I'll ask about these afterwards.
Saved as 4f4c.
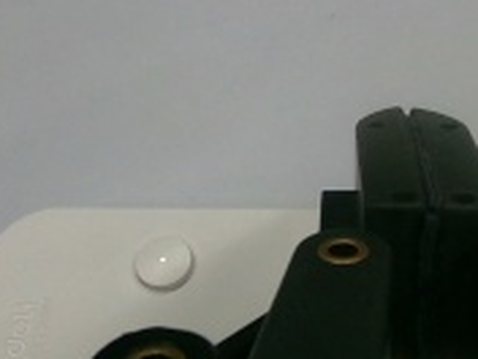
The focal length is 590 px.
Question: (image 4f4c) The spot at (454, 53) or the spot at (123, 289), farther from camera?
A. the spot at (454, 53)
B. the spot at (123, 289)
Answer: A. the spot at (454, 53)

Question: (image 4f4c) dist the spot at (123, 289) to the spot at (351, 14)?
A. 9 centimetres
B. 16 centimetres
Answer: B. 16 centimetres

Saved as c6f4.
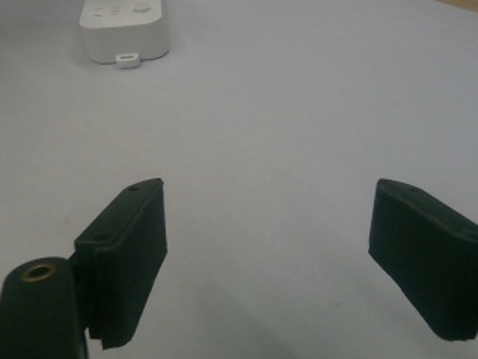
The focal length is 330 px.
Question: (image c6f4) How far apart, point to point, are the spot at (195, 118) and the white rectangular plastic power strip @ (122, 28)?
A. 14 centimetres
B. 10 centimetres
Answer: B. 10 centimetres

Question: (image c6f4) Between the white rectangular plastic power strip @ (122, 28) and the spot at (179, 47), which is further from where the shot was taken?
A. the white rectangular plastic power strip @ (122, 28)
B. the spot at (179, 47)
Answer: B. the spot at (179, 47)

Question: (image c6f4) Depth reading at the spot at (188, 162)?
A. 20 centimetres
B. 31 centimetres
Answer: A. 20 centimetres

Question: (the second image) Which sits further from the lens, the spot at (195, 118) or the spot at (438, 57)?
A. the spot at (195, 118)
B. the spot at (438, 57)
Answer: B. the spot at (438, 57)

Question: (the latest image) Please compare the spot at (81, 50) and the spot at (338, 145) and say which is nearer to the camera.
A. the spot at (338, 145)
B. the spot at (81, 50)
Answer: A. the spot at (338, 145)

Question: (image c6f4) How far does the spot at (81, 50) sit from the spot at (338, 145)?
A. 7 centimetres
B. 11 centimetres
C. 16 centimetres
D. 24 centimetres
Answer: D. 24 centimetres

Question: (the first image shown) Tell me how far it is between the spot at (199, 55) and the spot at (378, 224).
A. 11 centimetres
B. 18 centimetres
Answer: B. 18 centimetres

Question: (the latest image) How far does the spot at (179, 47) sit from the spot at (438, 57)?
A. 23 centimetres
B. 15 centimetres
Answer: A. 23 centimetres

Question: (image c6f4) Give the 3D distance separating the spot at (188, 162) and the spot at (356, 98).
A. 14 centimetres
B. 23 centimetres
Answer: A. 14 centimetres

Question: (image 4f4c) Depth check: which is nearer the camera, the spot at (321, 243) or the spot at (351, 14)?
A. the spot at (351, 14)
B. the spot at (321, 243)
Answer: B. the spot at (321, 243)

